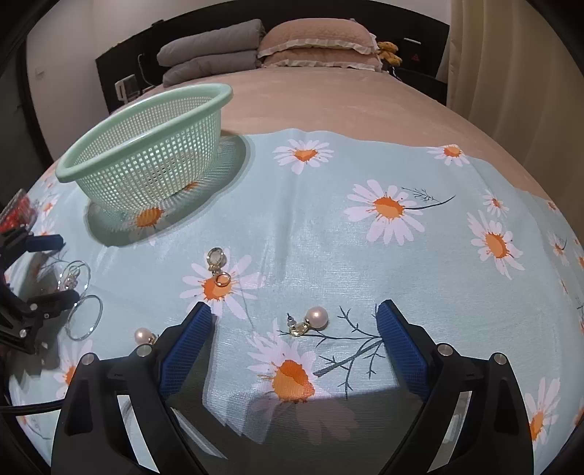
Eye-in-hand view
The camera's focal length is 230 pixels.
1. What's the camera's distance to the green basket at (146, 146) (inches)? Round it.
Relative to the camera, the green basket at (146, 146) sits at a depth of 5in.
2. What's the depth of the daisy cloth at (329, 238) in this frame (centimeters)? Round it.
The daisy cloth at (329, 238) lies at roughly 15cm from the camera.
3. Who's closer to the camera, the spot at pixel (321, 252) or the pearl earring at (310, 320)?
In the depth comparison of the spot at pixel (321, 252) and the pearl earring at (310, 320), the closer one is the pearl earring at (310, 320).
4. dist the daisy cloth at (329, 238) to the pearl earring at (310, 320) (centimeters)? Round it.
The distance separating the daisy cloth at (329, 238) and the pearl earring at (310, 320) is roughly 6cm.
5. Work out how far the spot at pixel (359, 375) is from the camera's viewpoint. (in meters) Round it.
In this image, the depth of the spot at pixel (359, 375) is roughly 0.09m.
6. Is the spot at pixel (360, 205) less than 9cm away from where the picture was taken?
no
